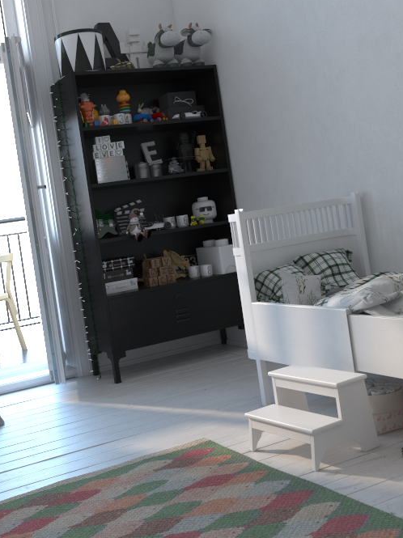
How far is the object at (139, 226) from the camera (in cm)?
391.7
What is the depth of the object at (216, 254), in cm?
428.3
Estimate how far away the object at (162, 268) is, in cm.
422.7
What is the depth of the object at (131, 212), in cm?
419.7
